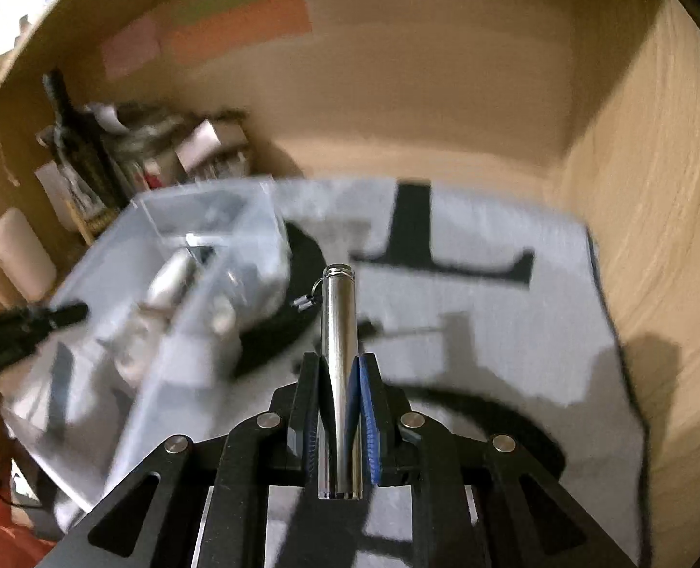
Comparing the surface at (349, 544) with the surface at (235, 214), the object at greater depth is the surface at (235, 214).
Comparing the surface at (141, 275) with the surface at (490, 311), the object at greater depth is the surface at (141, 275).
In camera coordinates, the surface at (202, 55) has a depth of 285 mm.
As the crow flies, the surface at (235, 214) to the surface at (141, 275) is 128 mm.
Relative to the camera, the surface at (100, 144) sits at a depth of 252 mm.
The surface at (404, 100) is at a depth of 305 mm.
